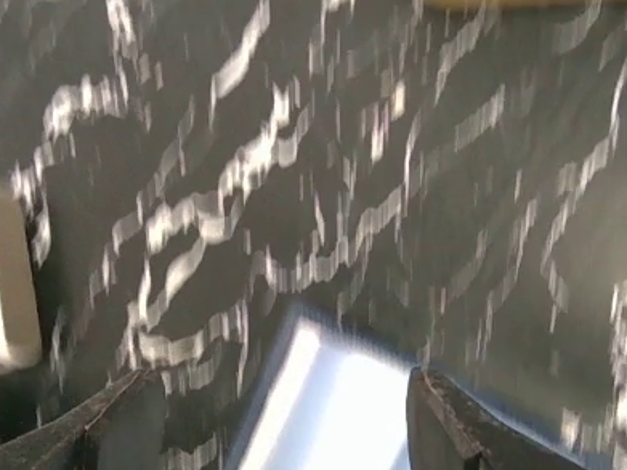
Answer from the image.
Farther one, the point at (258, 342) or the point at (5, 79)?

The point at (5, 79).

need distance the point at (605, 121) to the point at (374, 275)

0.118 metres.

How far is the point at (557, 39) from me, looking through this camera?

0.301 metres.

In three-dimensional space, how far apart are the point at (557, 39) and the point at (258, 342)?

0.194 metres.

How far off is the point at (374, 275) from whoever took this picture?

0.324 metres.

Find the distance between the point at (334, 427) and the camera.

0.303 metres.

